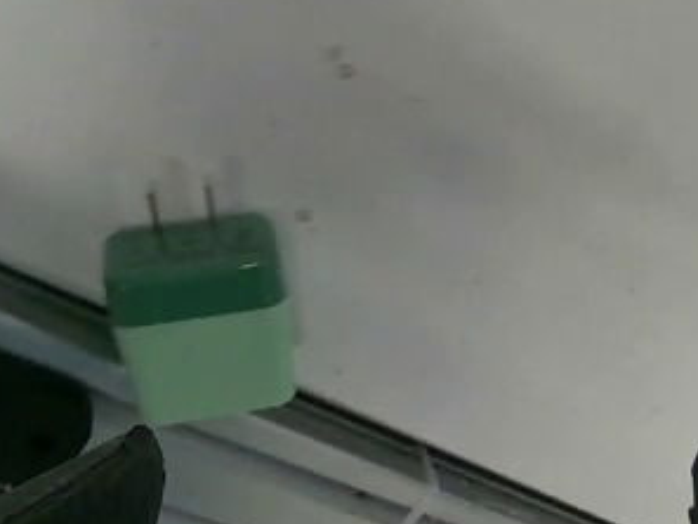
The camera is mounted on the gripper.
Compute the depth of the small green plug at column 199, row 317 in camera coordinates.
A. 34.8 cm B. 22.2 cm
B.

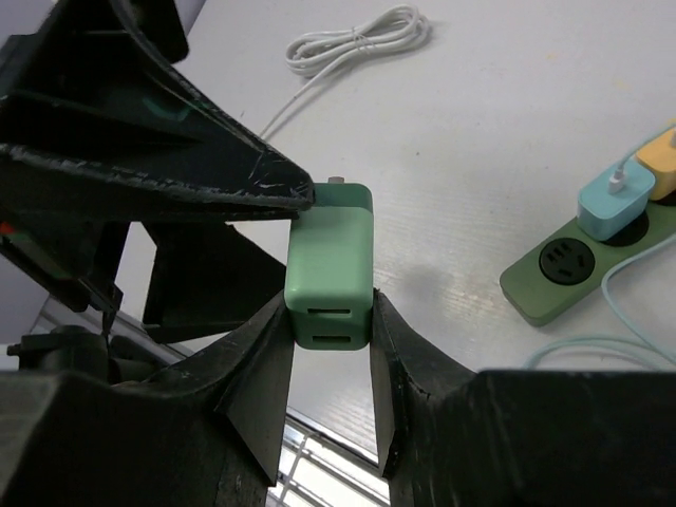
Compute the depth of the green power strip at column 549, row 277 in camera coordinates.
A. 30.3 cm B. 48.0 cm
A.

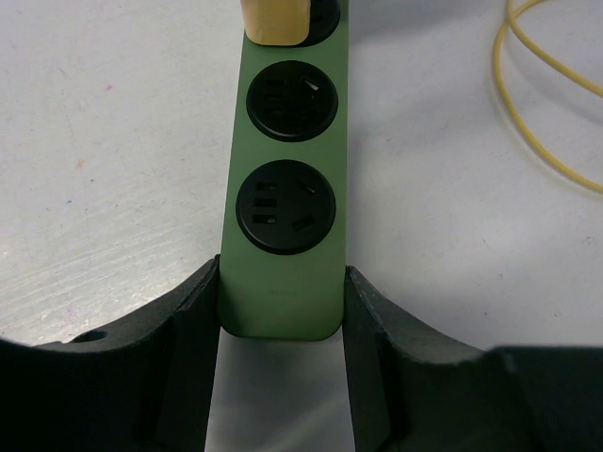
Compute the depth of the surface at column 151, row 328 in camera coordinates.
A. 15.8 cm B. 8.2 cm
B.

